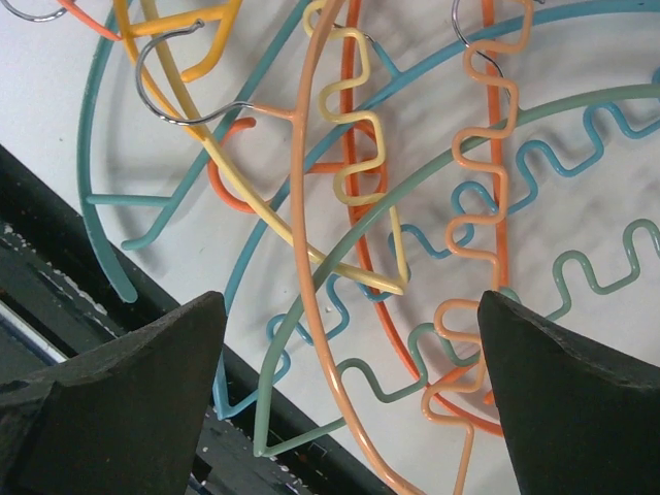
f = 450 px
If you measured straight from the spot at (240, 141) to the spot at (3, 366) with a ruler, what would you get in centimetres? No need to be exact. 24
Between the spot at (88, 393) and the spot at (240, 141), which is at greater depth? spot at (240, 141)
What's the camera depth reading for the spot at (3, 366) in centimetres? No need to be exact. 34
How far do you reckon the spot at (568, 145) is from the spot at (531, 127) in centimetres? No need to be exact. 3
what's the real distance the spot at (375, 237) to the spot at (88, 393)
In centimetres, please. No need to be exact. 23
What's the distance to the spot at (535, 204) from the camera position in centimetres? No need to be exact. 28
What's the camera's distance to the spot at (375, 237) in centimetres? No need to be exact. 30
